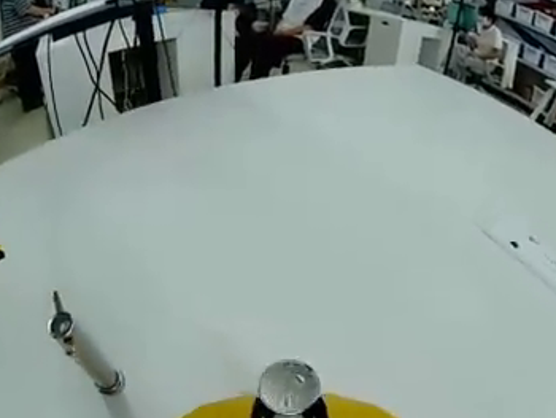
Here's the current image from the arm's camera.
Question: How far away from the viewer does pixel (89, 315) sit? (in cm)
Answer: Roughly 19.1 centimeters.

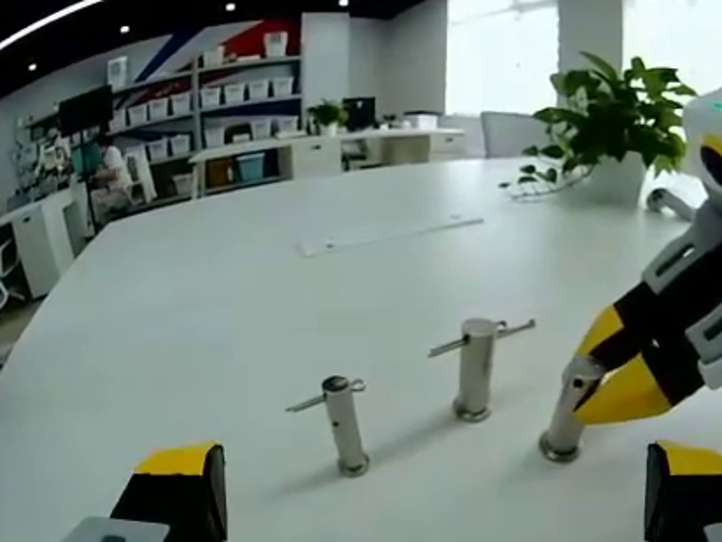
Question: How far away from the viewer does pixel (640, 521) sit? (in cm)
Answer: Roughly 11.5 centimeters.

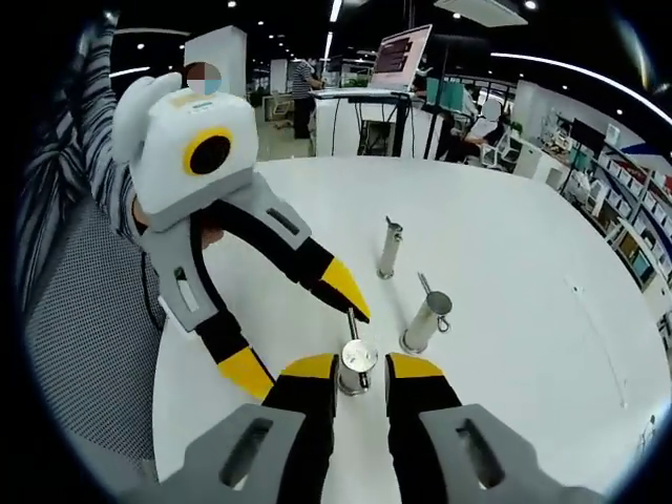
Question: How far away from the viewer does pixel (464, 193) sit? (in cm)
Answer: Roughly 40.9 centimeters.

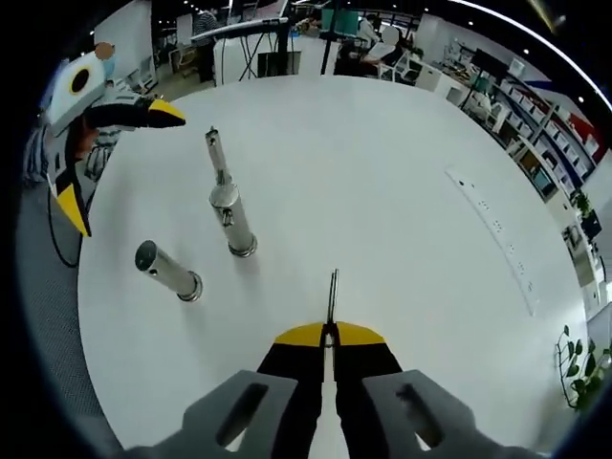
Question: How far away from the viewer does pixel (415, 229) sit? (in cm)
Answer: Roughly 21.0 centimeters.

